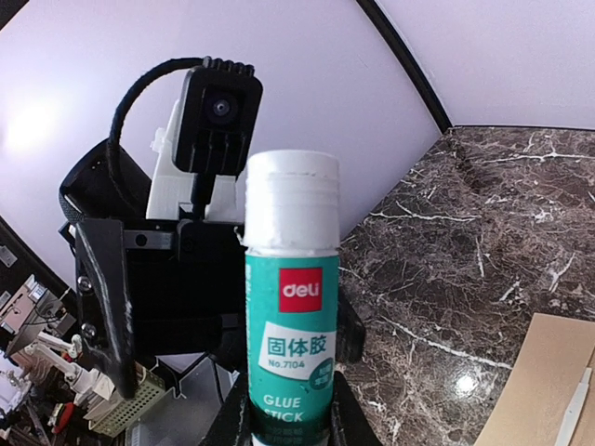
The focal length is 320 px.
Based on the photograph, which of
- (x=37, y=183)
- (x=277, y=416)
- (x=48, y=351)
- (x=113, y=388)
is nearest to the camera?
(x=277, y=416)

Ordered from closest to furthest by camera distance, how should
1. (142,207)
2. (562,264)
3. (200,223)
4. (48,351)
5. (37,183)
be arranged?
1. (200,223)
2. (142,207)
3. (562,264)
4. (37,183)
5. (48,351)

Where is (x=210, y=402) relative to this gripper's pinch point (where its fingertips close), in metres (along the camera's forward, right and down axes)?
(0.486, -0.163, 0.321)

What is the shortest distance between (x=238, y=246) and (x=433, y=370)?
1.110 feet

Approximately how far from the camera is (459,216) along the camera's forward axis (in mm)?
526

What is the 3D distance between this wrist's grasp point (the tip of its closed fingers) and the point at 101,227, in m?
0.10

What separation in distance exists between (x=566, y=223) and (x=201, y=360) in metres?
0.81

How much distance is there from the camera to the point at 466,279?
423mm

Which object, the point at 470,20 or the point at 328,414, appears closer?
the point at 328,414

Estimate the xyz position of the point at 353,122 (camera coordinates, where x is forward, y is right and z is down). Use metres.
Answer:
(0.730, 0.156, -0.244)

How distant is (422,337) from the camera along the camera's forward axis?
40.5 cm

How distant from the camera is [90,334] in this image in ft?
0.39

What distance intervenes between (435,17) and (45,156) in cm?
90.6

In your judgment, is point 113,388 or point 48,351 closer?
point 113,388

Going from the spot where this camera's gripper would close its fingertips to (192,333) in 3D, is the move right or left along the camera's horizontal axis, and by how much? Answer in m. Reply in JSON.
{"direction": "left", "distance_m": 0.050}

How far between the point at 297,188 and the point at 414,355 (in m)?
0.41

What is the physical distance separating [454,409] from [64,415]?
112.65 inches

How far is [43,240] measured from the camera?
0.56m

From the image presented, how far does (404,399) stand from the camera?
13.79 inches

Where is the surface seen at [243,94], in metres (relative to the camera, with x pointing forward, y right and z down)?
(0.142, -0.022, -0.061)

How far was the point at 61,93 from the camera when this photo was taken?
0.51 m

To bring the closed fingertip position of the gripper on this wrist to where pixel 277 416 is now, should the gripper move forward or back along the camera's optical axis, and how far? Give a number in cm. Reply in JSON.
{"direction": "back", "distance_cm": 2.6}

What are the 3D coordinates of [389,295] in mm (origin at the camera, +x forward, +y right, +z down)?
(512, 169, 120)

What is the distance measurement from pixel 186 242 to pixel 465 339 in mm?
376

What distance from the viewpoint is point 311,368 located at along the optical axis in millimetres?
71

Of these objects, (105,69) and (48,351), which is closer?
(105,69)

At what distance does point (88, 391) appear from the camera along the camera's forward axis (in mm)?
934
